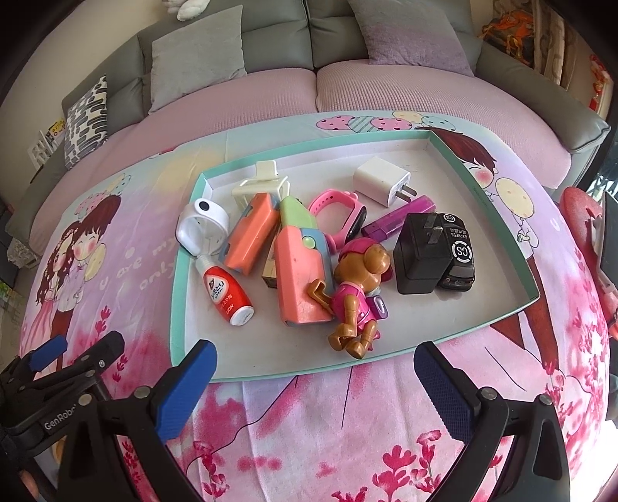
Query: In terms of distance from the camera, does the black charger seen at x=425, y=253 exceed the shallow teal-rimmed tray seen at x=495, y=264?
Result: No
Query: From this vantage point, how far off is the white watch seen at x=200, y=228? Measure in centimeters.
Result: It's roughly 18.6cm from the lens.
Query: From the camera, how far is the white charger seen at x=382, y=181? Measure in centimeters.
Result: Its depth is about 19.8cm.
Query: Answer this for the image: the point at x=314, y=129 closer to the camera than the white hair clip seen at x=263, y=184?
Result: No
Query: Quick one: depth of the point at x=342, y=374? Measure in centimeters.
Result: Roughly 15.7cm.
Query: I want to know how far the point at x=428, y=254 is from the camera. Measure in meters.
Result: I'd say 0.135m.
